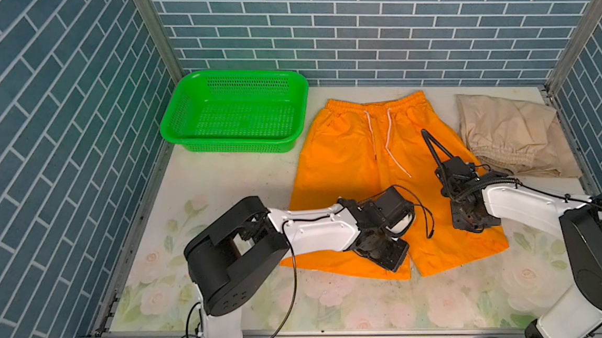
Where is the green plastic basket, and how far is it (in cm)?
(216, 111), 118.2 cm
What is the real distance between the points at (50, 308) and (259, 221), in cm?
52.3
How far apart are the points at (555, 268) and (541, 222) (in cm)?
40.6
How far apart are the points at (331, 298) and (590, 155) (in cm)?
81.3
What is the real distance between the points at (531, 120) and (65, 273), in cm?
115.9
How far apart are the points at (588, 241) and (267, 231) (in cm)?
40.7
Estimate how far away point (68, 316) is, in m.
0.769
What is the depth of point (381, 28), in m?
1.116
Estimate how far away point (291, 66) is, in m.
1.222
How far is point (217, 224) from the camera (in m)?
0.508
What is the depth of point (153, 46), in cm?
112.1
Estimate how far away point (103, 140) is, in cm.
87.5
